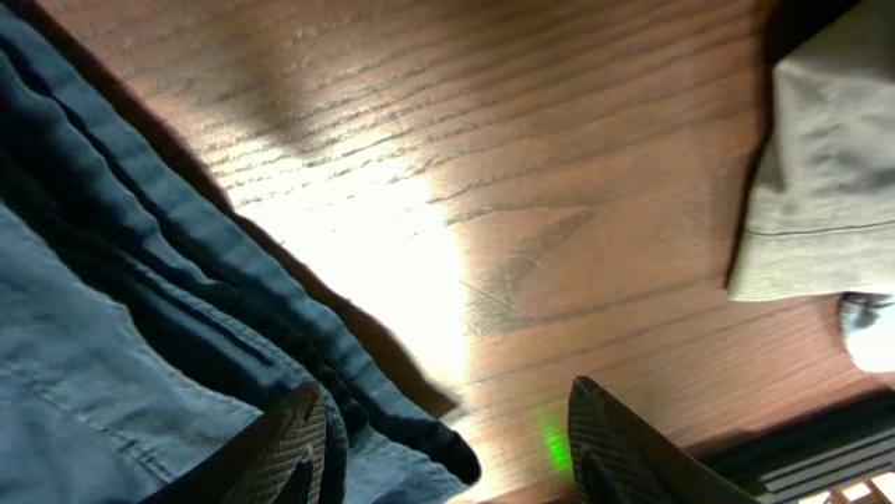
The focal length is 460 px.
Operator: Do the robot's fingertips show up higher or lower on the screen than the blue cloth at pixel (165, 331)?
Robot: Lower.
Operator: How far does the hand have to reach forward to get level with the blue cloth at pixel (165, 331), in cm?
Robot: 4.3 centimetres.
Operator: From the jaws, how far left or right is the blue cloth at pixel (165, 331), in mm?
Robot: 86 millimetres left.
